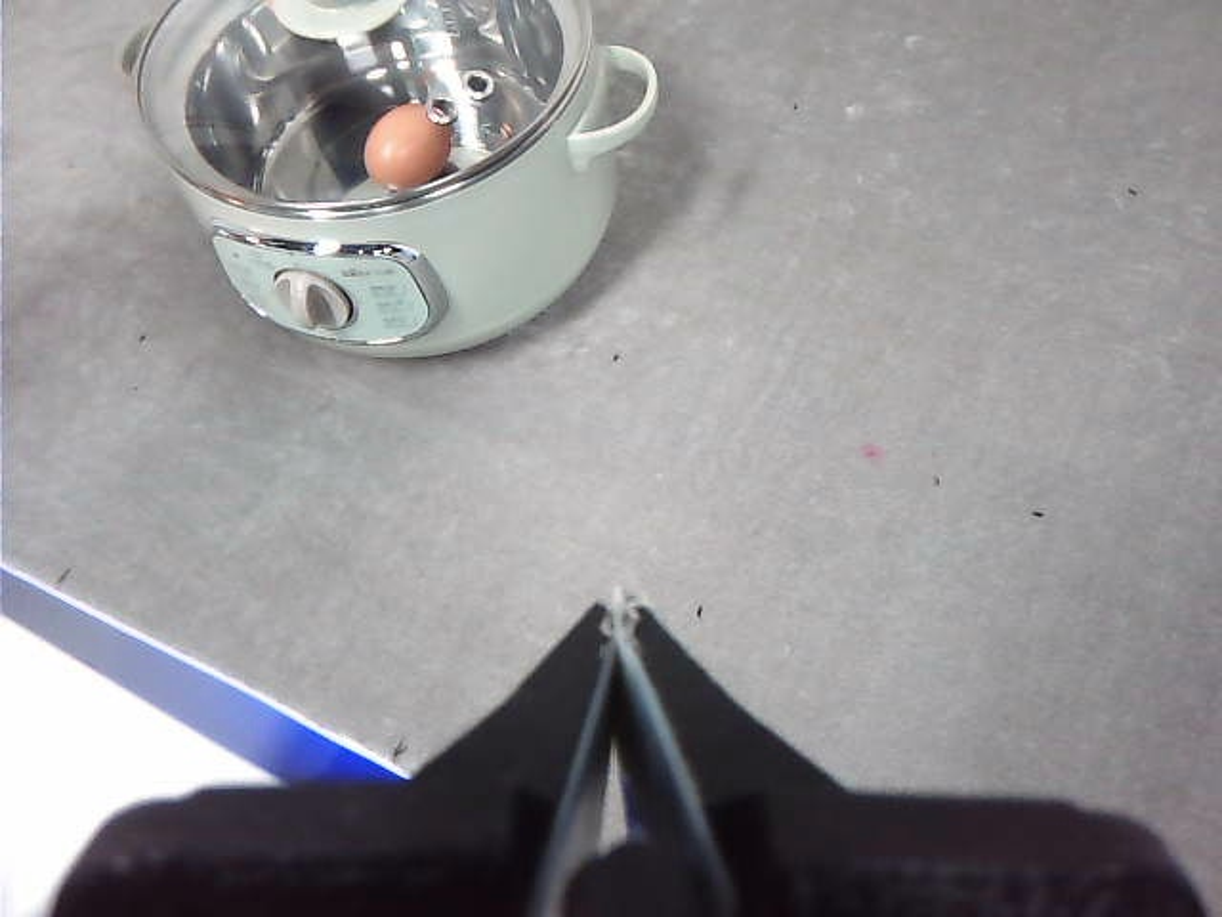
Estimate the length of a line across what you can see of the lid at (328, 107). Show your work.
Real span ~ 21.5 cm
Edge pixels: (142, 107), (560, 107)
Span in the image = 560 - 142 = 418 px
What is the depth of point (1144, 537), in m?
0.441
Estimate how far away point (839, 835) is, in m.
0.055
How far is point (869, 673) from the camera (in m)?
0.419
